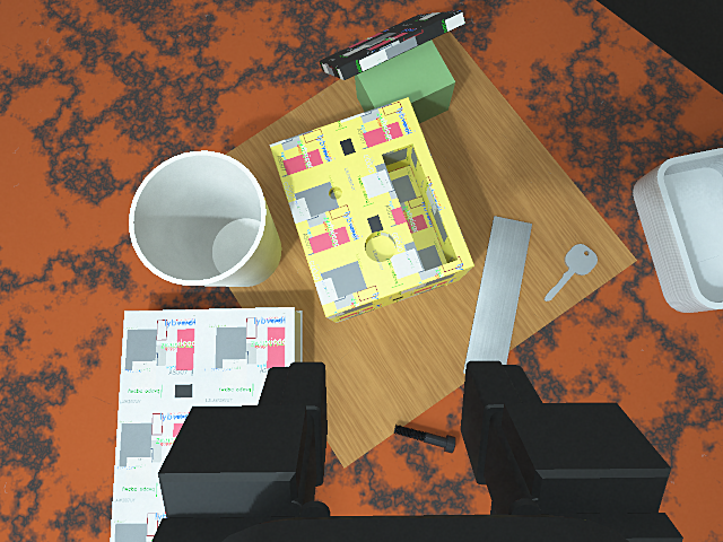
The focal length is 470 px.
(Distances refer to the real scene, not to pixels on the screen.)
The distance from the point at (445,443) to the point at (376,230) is 169 mm.
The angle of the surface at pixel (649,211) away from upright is 0 deg.
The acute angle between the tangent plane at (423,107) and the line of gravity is 0 deg.
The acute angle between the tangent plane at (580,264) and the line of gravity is 90 deg.
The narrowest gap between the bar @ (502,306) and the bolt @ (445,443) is 48 mm.
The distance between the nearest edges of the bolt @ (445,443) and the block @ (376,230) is 89 mm.
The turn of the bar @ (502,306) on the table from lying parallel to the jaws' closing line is 76 deg.
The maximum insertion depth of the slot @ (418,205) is 41 mm.
